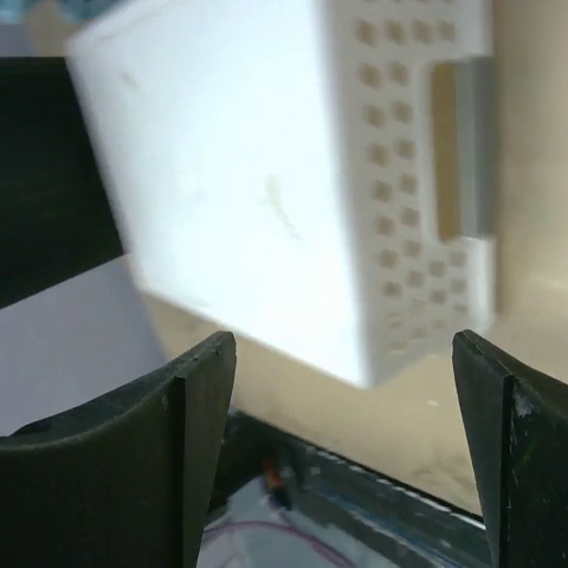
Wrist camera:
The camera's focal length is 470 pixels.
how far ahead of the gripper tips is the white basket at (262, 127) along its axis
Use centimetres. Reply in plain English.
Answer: Counting only the direction the gripper points, the white basket at (262, 127) is ahead of the jaw tips by 9.0 cm.
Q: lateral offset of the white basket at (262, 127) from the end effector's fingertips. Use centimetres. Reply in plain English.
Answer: The left-right offset of the white basket at (262, 127) with respect to the end effector is 3.4 cm left.
